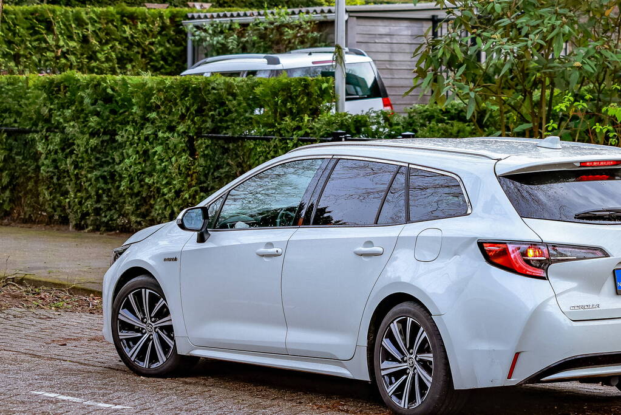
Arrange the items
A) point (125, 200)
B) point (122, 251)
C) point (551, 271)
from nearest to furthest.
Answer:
point (551, 271), point (122, 251), point (125, 200)

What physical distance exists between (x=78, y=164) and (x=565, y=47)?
7.94 m

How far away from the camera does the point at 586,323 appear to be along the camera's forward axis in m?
5.28

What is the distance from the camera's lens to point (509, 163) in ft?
18.7

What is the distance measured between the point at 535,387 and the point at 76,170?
31.6 ft

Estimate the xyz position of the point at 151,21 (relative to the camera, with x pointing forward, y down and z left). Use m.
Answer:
(26.31, -4.55, 3.90)

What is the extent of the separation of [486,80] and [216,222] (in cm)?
461

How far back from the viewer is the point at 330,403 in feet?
21.1

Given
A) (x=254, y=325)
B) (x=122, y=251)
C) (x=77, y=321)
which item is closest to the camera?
(x=254, y=325)

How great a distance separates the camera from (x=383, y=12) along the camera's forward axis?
77.0 ft

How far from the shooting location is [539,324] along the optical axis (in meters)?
5.24

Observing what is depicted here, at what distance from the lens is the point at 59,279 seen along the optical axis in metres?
11.1

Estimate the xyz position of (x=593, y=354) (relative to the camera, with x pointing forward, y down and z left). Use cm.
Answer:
(529, 72, -140)

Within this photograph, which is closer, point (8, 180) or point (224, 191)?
point (224, 191)

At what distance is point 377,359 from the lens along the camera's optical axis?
5910 millimetres

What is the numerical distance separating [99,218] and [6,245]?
5.47ft

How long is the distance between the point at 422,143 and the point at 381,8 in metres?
17.1

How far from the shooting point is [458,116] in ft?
40.1

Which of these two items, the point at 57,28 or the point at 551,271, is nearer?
the point at 551,271

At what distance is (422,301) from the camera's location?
5602 mm

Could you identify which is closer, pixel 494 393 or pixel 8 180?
pixel 494 393

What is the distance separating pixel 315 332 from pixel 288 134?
6330 millimetres

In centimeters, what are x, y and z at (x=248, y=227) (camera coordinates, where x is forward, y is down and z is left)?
(692, 13, 40)
